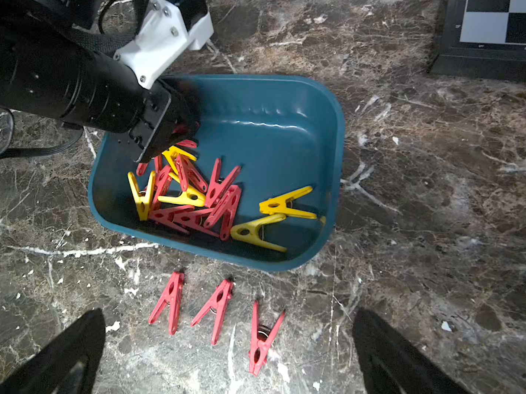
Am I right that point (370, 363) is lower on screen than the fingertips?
Yes.

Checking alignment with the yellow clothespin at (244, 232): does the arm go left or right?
Right.

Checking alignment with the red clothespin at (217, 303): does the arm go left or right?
Left.

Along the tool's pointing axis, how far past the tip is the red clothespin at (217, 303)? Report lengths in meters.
Around 0.107m.

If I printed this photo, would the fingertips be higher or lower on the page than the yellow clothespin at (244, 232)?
Lower.

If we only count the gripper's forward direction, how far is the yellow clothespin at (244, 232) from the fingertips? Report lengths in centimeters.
Around 14.7cm.

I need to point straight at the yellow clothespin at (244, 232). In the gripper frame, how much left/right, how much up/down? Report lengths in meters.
Right by 0.016m / down by 0.076m.

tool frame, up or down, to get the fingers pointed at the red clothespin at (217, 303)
Down.

